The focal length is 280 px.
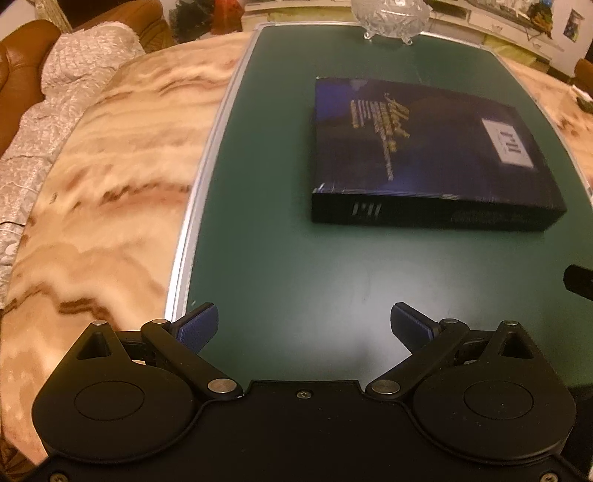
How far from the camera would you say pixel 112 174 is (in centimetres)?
30.9

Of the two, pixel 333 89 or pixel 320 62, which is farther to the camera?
pixel 320 62

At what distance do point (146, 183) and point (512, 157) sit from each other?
1.365 ft

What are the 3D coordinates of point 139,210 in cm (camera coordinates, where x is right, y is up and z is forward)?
(-18.8, 3.3, 27.9)

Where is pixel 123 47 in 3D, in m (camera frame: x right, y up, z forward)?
(-0.717, 0.764, 0.729)

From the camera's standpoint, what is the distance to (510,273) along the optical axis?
0.711ft

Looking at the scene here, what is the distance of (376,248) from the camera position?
0.23 m

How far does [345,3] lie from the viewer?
120.9 centimetres

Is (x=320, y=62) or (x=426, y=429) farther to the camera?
(x=320, y=62)

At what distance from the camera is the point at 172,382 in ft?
0.19

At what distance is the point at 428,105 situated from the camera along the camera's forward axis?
0.821 feet

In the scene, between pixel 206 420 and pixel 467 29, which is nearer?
pixel 206 420

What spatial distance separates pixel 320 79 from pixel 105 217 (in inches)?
11.97

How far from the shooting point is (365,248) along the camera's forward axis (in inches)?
9.25

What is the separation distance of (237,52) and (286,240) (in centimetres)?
42.6

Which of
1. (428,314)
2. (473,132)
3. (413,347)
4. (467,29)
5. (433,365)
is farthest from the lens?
(467,29)

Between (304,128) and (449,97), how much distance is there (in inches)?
6.98

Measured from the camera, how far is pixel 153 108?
372 mm

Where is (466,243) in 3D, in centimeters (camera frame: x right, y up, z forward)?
(15.5, -0.5, 23.3)

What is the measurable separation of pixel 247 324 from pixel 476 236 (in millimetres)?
228

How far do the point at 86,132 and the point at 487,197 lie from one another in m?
0.61

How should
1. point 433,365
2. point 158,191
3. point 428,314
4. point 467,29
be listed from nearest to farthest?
point 433,365 → point 428,314 → point 158,191 → point 467,29

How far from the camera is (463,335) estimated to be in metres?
0.08
